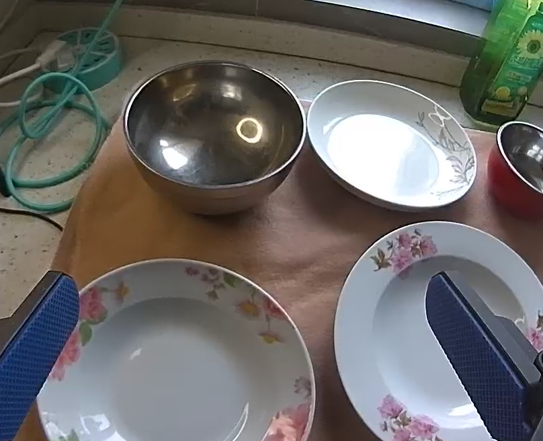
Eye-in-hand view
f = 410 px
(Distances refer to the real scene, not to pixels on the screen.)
Q: For the log: distance between pixel [410, 17] and pixel [62, 364]? Reply in plain English.
A: 56.2 centimetres or so.
Q: What's the 3D distance pixel [221, 275] to pixel [537, 265]? Reply in plain English.
A: Roughly 30.8 centimetres.
Q: How distant is pixel [283, 272] from pixel [486, 263]? Reply in plain English.
A: approx 17.6 centimetres
